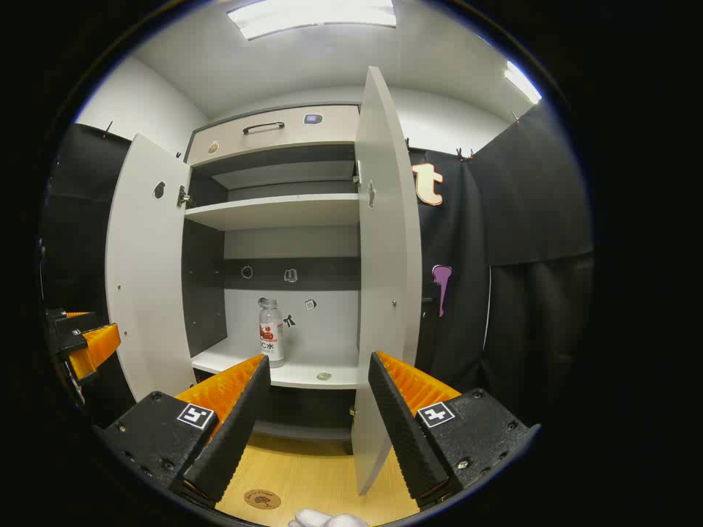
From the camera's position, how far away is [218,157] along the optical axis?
41.9 cm

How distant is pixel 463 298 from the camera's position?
976 mm

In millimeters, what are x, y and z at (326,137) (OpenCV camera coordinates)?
(-42, -342, 437)

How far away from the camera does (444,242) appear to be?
980 mm

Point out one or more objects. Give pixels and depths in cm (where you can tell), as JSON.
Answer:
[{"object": "bottle", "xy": [271, 332], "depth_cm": 49.3}, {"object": "coaster", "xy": [262, 500]}]

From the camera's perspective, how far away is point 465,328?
0.969 metres

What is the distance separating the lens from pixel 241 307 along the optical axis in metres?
0.667

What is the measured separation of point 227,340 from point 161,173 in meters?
0.629

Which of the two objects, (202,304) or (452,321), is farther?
(452,321)

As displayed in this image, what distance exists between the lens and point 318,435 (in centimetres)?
38.3

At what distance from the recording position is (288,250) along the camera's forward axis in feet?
2.244

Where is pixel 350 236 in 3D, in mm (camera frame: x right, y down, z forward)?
(-2, -98, 697)

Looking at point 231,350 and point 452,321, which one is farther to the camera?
point 452,321

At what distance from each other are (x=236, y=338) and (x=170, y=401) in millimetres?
719

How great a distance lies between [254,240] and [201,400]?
682 mm

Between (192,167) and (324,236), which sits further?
(324,236)

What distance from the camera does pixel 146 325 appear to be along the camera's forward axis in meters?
0.282

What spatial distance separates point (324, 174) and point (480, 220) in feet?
2.828
